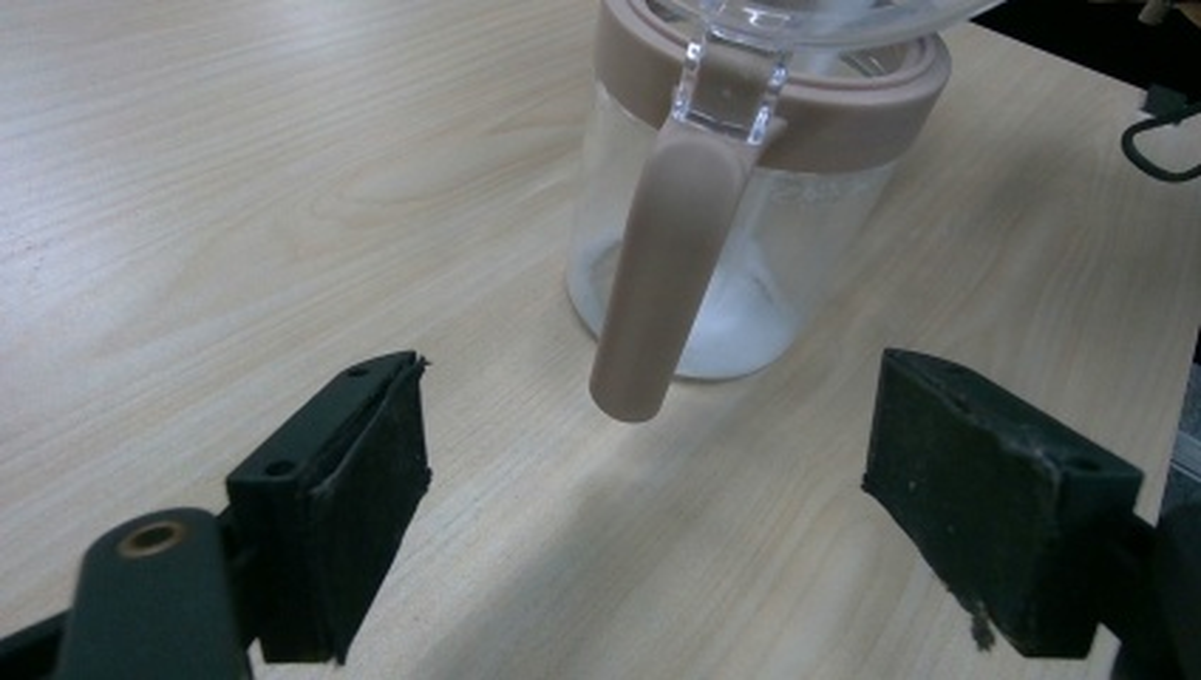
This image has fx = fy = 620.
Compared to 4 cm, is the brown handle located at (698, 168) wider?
no
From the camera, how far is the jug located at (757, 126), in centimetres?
Somewhere near 10.4 cm.
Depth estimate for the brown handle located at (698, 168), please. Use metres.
Approximately 0.101 m.
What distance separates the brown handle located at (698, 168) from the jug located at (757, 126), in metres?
0.013 m or so.
